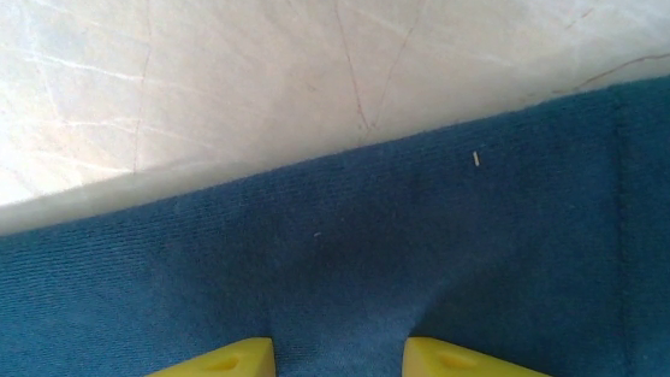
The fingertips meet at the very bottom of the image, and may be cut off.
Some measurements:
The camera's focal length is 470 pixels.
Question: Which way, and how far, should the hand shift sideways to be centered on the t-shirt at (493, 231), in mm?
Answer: Probably 24 mm right.

